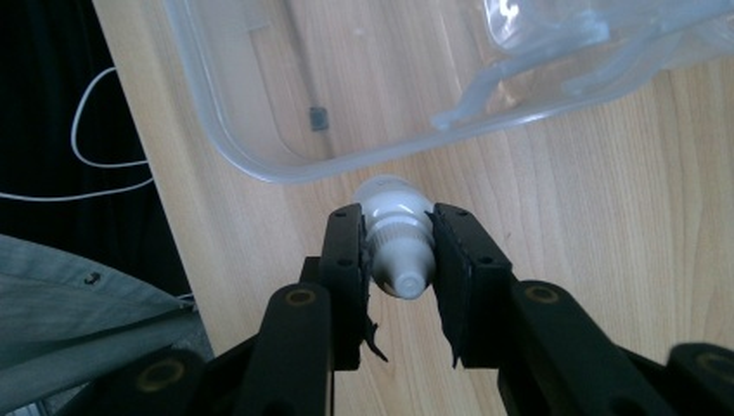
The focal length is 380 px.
1. Looking at this photo, what's the depth of the spot at pixel (644, 231) (inches)?
10.1 inches
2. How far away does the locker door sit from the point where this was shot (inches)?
I can't answer that: there isn't a locker door in the photo.
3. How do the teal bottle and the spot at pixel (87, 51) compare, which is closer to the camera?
The camera can't see the teal bottle from here.
